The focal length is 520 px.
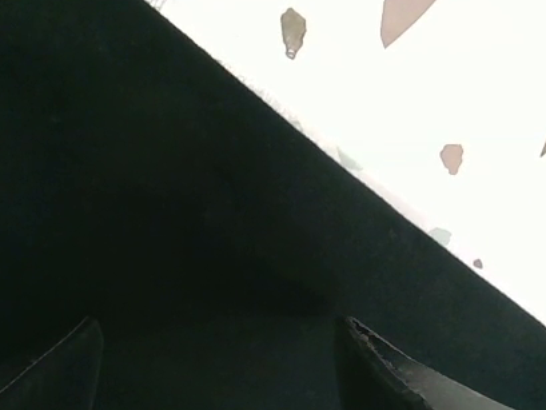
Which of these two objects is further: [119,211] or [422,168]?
[422,168]

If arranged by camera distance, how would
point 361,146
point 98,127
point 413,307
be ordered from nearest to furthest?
point 98,127
point 361,146
point 413,307

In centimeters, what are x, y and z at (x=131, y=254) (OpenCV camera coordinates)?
(-3.9, 1.4, 14.2)

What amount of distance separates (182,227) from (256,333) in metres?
0.04

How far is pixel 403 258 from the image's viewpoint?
0.17 m

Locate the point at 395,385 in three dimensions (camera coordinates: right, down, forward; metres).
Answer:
(0.022, 0.032, 0.092)

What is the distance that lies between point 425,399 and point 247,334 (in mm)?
84

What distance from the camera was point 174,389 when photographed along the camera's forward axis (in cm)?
16.0

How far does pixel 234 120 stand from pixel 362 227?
54 millimetres

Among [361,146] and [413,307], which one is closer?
[361,146]

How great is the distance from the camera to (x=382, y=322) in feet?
0.58

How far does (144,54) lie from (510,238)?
142mm

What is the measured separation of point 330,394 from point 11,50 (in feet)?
0.47

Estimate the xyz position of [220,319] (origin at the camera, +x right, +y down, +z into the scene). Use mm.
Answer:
(-16, 35, 158)

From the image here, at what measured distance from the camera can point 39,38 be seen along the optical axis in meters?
0.12

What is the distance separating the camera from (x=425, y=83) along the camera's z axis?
15.9 centimetres

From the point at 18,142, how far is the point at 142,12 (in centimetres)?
4.3

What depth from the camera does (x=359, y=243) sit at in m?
0.16

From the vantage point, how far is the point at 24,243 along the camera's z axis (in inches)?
5.17

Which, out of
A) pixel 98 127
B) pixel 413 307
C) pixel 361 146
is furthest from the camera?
pixel 413 307

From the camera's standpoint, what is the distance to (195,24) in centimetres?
13.2

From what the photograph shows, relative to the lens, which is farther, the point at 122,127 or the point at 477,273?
the point at 477,273

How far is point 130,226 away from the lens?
139 mm
